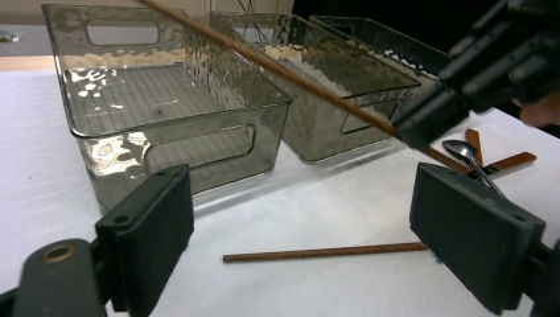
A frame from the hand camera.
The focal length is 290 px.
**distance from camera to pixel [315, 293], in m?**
0.192 m

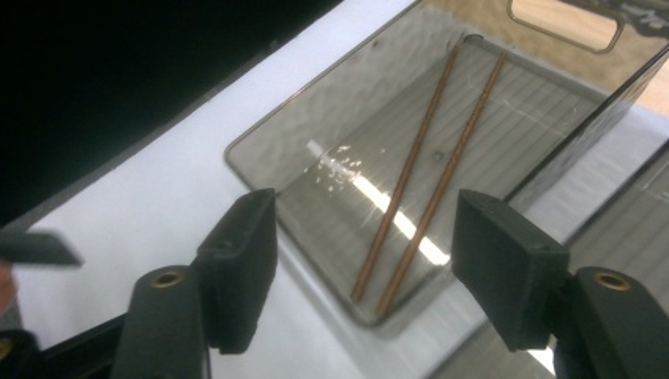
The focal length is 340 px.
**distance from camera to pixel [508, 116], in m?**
0.280 m

